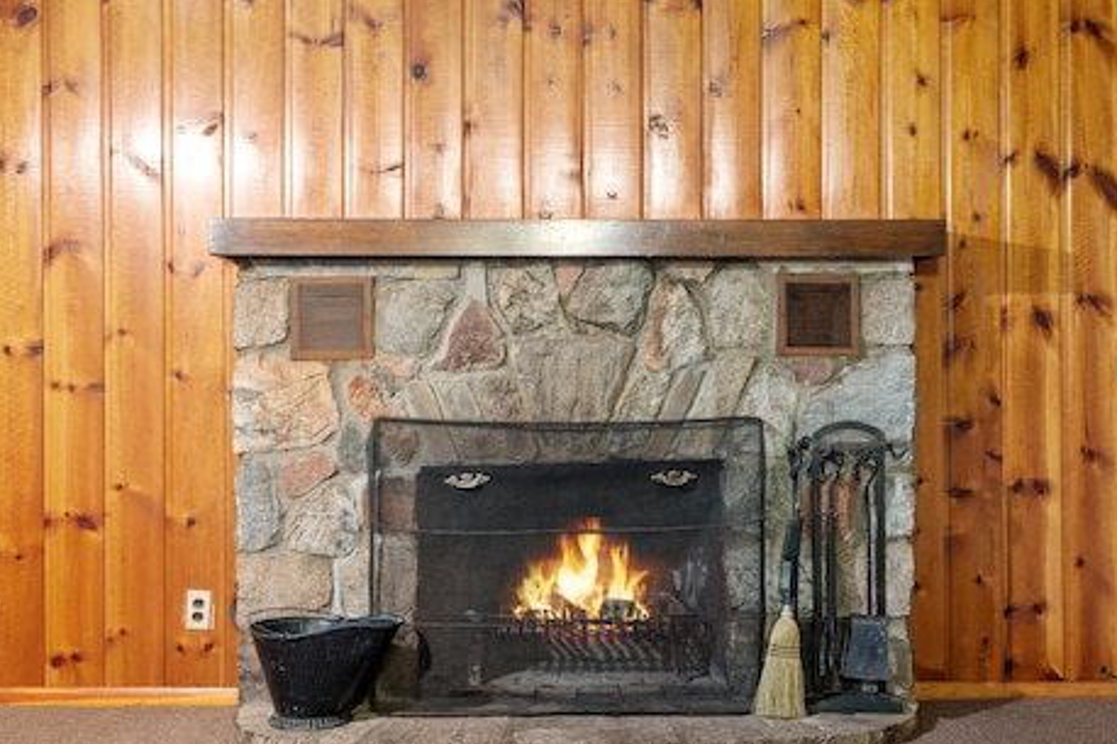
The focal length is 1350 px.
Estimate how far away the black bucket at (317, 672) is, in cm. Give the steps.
Edge pixels: (249, 626), (402, 626)
True size ≈ 37.2 cm
Size in pixels = 402 − 249 = 153 px
Depth = focal length × true size / size in pixels = 1350 × 37.2 / 153 = 328.2 cm
